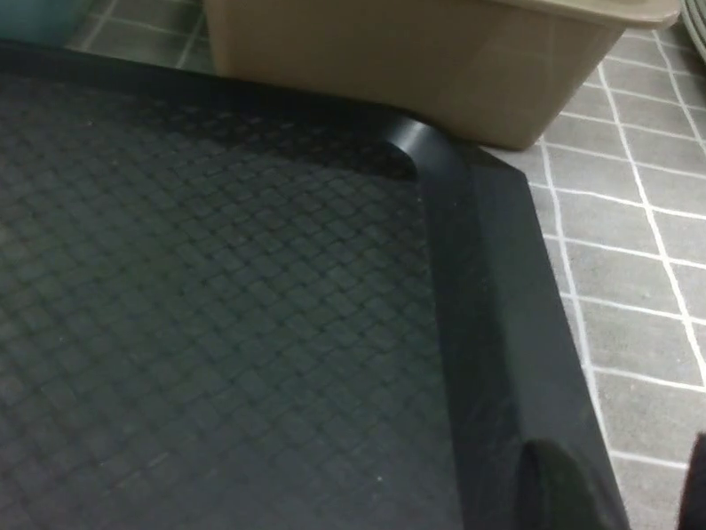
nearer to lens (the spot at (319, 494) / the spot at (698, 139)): the spot at (319, 494)
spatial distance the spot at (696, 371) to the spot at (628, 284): 1.9 in
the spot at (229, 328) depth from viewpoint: 10.9 in
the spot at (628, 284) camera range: 13.5 in
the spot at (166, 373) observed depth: 10.1 in
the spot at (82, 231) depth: 11.8 in
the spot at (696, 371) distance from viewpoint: 12.2 in
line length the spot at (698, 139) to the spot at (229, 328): 11.8 in
